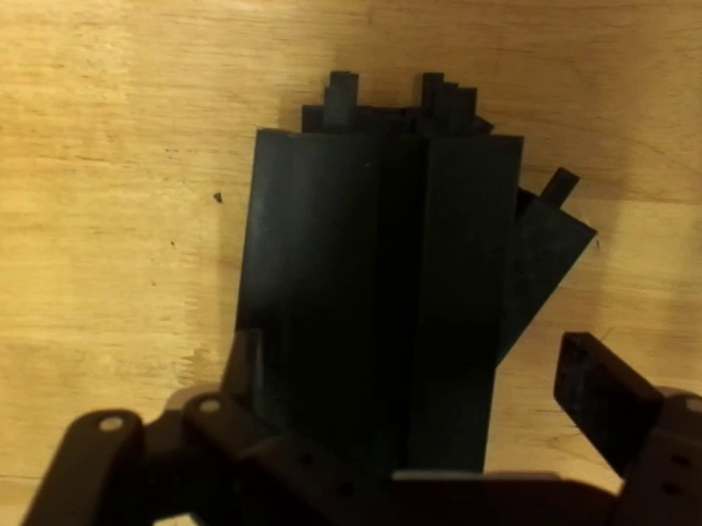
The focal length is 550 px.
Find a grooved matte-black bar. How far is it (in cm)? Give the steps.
Position in the image: (467, 299)
Edge pixels: (419, 299), (503, 305)
Size in pixels = √((503 - 419)² + (305 - 299)²) = 84 px
True size ≈ 2.5 cm
Distance from the camera = focal length × true size / size in pixels = 550 × 2.5 / 84 = 16.4 cm
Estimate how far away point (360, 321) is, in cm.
16.3
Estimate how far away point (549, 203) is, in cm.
18.5
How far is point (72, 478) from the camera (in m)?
0.090
